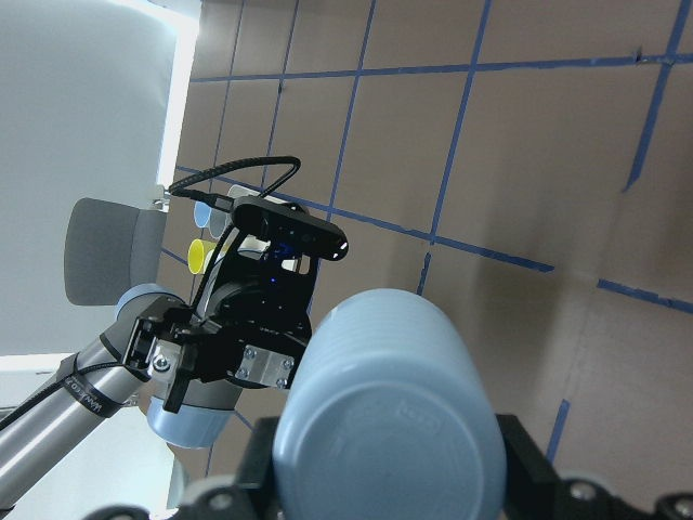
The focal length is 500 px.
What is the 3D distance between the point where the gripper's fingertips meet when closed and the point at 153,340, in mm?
160

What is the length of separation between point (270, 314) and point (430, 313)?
0.19m

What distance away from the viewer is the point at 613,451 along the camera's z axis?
524mm

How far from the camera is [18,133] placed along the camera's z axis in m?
2.04

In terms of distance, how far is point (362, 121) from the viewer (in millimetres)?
851

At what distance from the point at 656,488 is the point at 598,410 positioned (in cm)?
8.7

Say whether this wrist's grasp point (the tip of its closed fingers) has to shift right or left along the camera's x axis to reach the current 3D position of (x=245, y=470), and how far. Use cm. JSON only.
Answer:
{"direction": "left", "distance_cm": 3.7}

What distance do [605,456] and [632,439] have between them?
1.41 inches

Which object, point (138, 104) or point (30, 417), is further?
point (138, 104)

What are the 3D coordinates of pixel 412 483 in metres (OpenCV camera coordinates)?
(0.016, 0.055, 0.125)

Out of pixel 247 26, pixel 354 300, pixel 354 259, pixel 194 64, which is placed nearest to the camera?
pixel 354 300

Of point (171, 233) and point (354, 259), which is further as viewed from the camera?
point (171, 233)

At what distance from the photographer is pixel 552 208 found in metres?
0.59

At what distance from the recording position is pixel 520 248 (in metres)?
0.62

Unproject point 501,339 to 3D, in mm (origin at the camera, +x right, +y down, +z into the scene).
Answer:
(191, 99, 630)

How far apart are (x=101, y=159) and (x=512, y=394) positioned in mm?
2163

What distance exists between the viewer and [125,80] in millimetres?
2182

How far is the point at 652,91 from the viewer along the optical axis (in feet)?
1.70

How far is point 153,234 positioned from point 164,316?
6.092 ft

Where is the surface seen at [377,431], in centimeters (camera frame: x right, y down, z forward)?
(0.7, 4.2, 12.4)

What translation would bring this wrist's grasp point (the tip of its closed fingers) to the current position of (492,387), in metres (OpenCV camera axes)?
(0.169, 0.103, 0.475)

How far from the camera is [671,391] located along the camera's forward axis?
48.9 centimetres

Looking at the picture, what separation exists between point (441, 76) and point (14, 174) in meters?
2.03

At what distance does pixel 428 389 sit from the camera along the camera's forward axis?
12.3 centimetres

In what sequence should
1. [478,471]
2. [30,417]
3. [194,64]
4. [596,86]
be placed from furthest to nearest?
[194,64], [596,86], [30,417], [478,471]

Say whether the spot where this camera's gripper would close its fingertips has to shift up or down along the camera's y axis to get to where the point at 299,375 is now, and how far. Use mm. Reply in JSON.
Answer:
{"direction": "up", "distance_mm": 24}

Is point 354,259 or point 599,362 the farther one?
point 354,259
